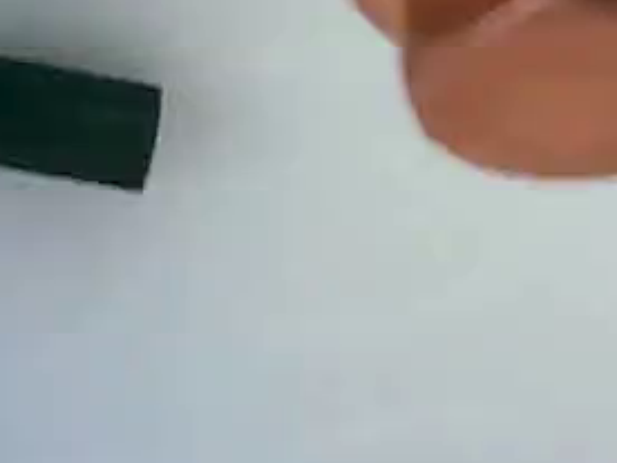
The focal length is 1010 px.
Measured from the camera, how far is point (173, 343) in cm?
33.9

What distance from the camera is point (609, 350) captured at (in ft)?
1.123

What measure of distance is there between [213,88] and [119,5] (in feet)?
0.155

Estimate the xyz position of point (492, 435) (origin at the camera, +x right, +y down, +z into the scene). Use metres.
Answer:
(0.058, 0.064, 0.336)

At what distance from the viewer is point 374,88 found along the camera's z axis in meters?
0.360

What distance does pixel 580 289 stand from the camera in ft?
1.136

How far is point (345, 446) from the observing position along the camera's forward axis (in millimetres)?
334

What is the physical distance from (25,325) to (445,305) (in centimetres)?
13.9

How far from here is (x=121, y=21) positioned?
0.362 m

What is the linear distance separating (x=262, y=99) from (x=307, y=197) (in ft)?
0.129

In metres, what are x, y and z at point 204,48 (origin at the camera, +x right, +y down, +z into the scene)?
(-0.038, -0.066, 0.361)

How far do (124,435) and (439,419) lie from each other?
0.330ft

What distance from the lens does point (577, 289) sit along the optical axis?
34.6cm

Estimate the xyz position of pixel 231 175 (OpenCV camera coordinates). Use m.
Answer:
(-0.027, -0.019, 0.352)

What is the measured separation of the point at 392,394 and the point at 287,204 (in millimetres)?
71

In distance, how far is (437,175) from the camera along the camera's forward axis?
35.4 centimetres

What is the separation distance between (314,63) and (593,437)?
0.154 m

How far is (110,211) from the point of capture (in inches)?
13.70
